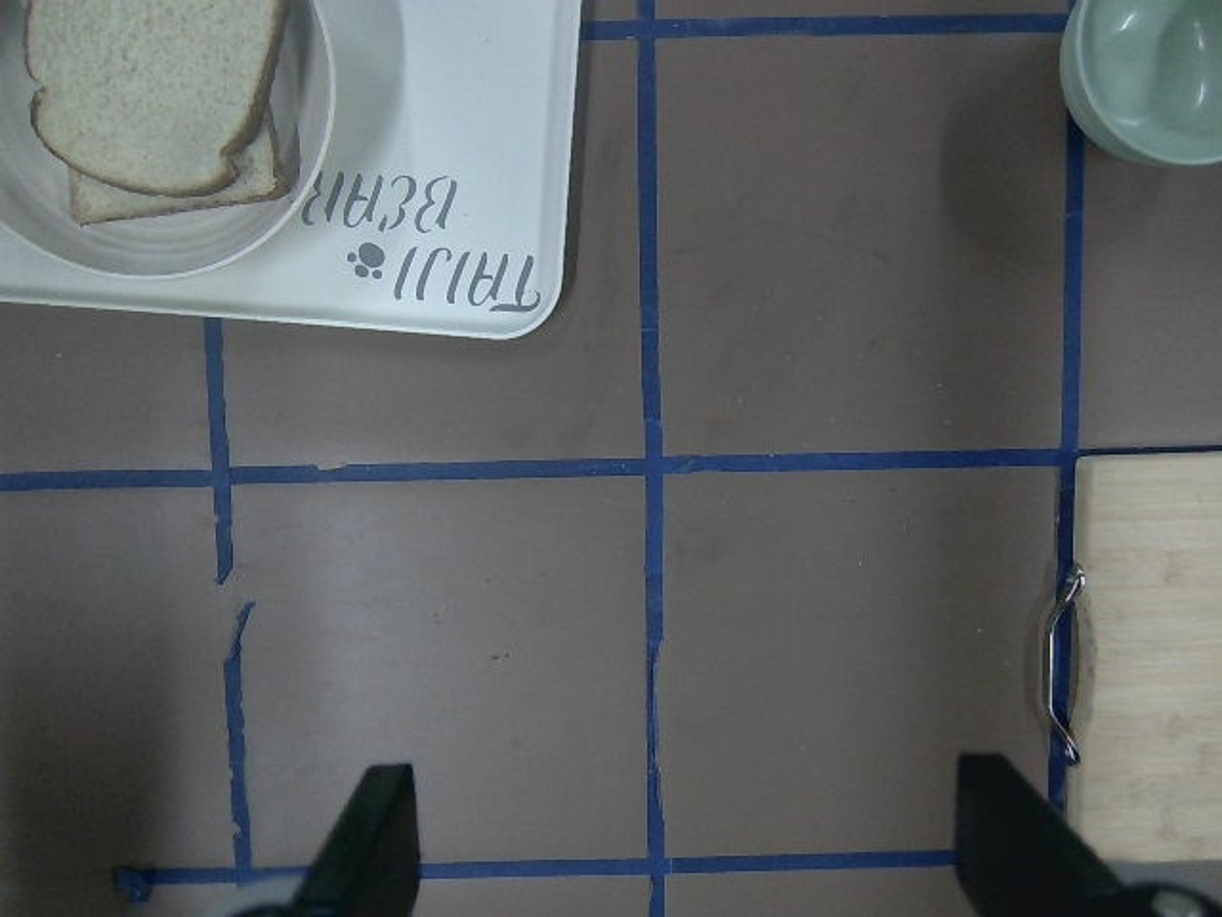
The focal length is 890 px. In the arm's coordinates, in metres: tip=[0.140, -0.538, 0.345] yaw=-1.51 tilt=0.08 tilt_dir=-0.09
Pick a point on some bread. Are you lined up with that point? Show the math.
Bread: pixel (151, 79)
Going straight down, the gripper lands at: (631, 540)
Gap right in the picture ≈ -0.234 m
Gap up in the picture ≈ 0.243 m
Picture right, in the arm's axes = (cos(yaw), sin(yaw)) = (cos(-1.51), sin(-1.51)) = (0.061, -0.998)
Picture up, in the arm's axes = (-sin(yaw), cos(yaw)) = (0.998, 0.061)
Move = gap right × picture right + gap up × picture up = -0.234 × (0.061, -0.998) + 0.243 × (0.998, 0.061) = (0.228, 0.248) m
New position = tip + move = (0.140, -0.538) + (0.228, 0.248) = (0.368, -0.290) m
Distance to move = √(0.228² + 0.248²) = 0.337 m
Lined up (within 0.02 m)? 0.337 ≥ 0.02, so no
